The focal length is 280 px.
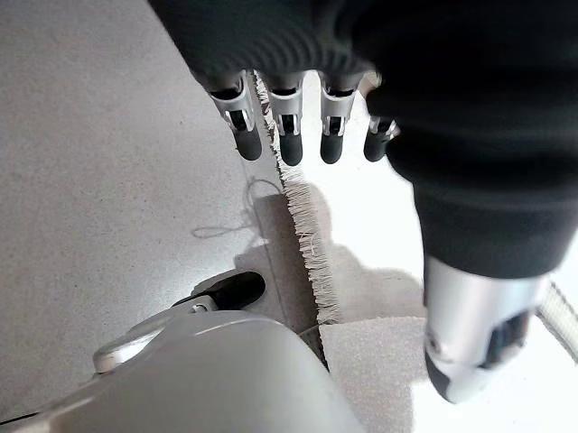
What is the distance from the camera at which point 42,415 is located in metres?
0.17

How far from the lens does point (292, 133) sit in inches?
6.53

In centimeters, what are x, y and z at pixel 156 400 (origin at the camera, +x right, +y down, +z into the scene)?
(-7.7, 9.4, 15.8)

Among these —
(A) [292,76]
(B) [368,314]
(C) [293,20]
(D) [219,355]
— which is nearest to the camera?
(C) [293,20]

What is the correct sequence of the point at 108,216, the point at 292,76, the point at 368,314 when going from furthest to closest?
the point at 108,216, the point at 368,314, the point at 292,76

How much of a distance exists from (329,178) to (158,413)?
367 mm

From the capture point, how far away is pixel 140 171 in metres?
0.59

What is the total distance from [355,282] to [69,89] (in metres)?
0.70

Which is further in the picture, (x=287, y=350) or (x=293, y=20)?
(x=287, y=350)

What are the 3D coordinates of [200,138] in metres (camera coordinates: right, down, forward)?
(-0.210, -0.208, 0.625)

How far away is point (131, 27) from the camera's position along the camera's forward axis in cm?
63.3

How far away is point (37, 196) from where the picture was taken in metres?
0.56

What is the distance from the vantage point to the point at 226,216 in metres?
0.62

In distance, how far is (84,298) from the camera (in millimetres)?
547

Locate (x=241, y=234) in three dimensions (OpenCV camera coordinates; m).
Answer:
(-0.118, 0.003, 0.620)

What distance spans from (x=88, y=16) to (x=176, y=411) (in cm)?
84.0

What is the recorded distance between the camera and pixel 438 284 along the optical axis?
0.09 metres

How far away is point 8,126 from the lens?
1.844ft

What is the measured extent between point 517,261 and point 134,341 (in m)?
0.26

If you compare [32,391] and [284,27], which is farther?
[32,391]

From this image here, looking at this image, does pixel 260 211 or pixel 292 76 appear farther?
pixel 260 211

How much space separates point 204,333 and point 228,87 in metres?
0.16

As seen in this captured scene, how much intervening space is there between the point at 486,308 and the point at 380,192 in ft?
1.19
